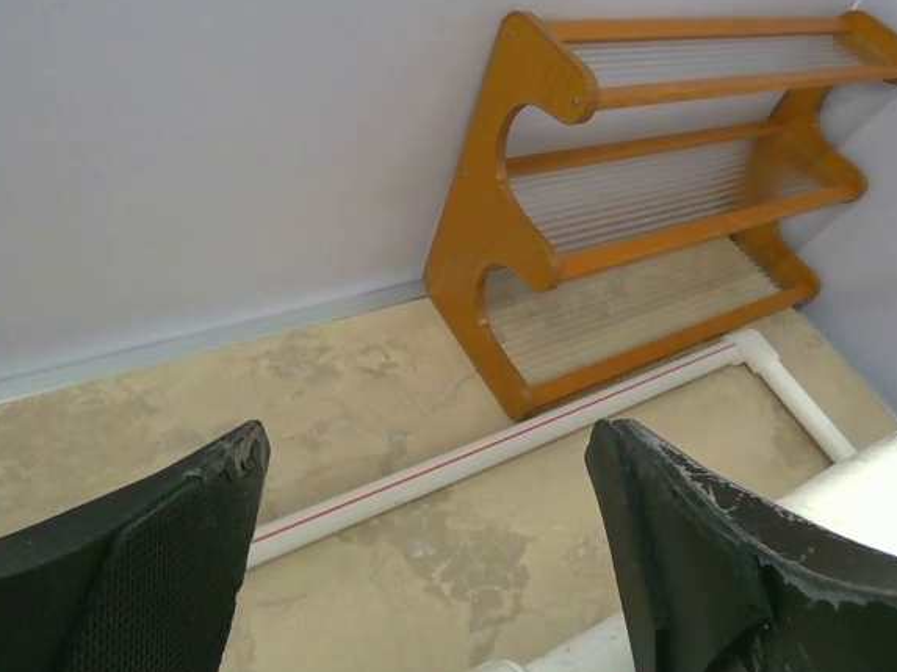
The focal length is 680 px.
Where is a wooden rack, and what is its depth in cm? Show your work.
Pixel: (540, 325)
Edges: (672, 18), (673, 352)
Span in pixels = √((673 - 672)² + (352 - 18)²) = 334 px
True span ≈ 33.2 cm
Depth = focal length × true span / span in pixels = 680 × 33.2 / 334 = 67.6 cm
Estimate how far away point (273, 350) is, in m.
0.617
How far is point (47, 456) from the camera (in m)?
0.510
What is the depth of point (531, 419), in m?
0.616
